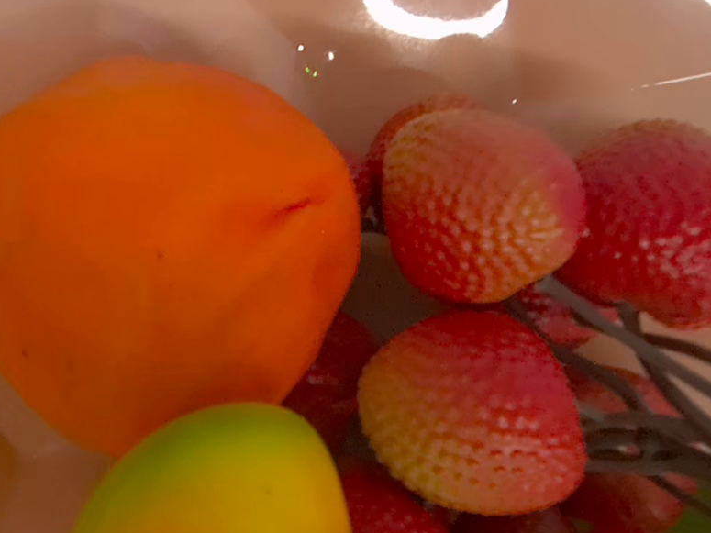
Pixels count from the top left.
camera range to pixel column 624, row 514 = 5.4 in.
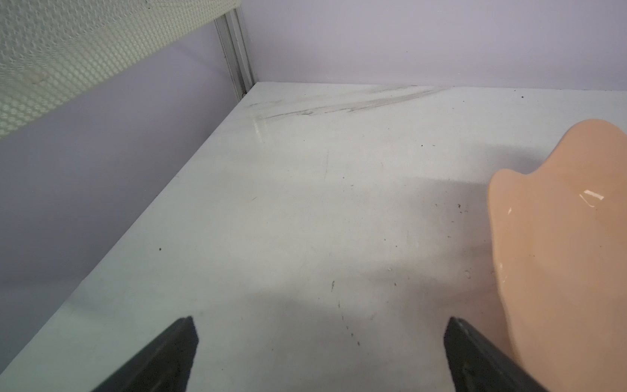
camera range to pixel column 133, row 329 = 7.3 in.
